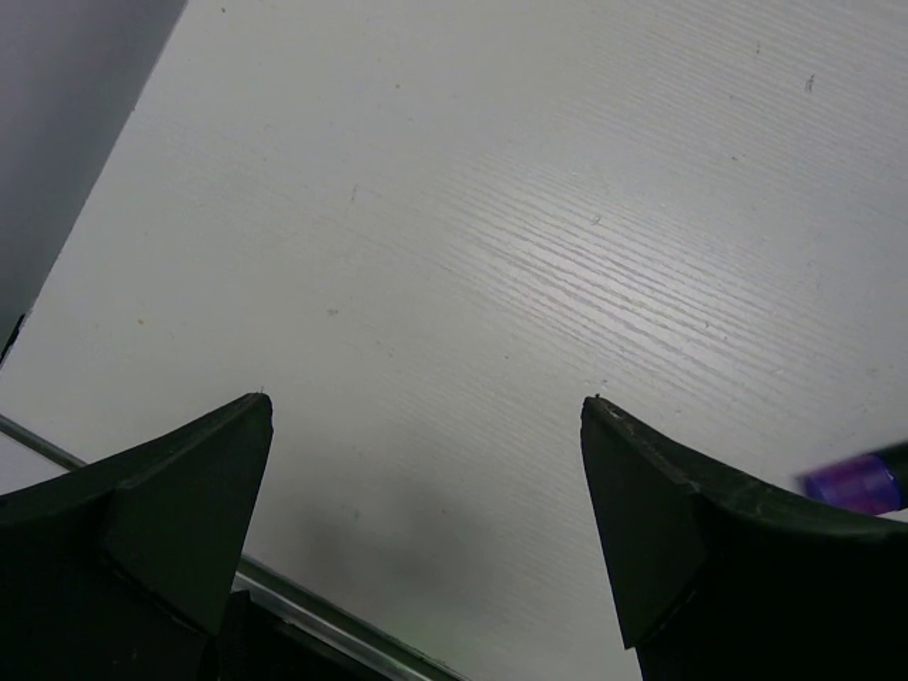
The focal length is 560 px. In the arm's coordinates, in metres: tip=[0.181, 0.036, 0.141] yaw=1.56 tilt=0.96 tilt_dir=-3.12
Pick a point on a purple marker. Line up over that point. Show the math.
Purple marker: at (866, 483)
Where the gripper would land: (447, 399)
Gap right in the image ≈ 0.192 m
Gap up in the image ≈ -0.038 m
Image right, in the arm's axes = (cos(yaw), sin(yaw)) = (cos(1.56), sin(1.56)) = (0.011, 1.000)
Image up, in the arm's axes = (-sin(yaw), cos(yaw)) = (-1.000, 0.011)
Move = gap right × image right + gap up × image up = 0.192 × (0.011, 1.000) + (-0.038) × (-1.000, 0.011) = (0.040, 0.192) m
New position = tip + move = (0.181, 0.036) + (0.040, 0.192) = (0.221, 0.228) m
Length of the move = √(0.040² + 0.192²) = 0.196 m
Lined up before moving (within 0.02 m)? 0.196 ≥ 0.02, so no
